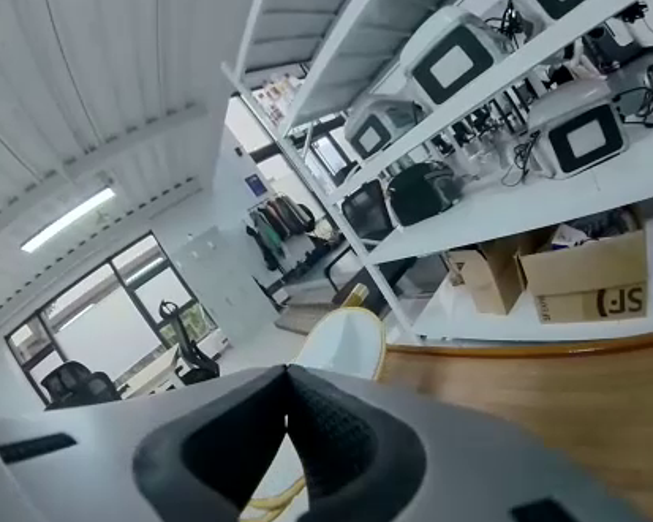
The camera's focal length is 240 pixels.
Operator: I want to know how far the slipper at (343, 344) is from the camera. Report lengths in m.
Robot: I'd estimate 0.293 meters.
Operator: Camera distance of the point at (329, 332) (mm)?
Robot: 311 millimeters or so.
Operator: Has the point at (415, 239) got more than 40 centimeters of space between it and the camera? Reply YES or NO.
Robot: YES
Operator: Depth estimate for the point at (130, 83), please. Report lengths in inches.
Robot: I'd say 52.5 inches.
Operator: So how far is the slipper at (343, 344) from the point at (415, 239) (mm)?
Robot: 894 millimeters or so.
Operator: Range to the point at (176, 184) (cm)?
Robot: 348.9 centimeters, roughly.
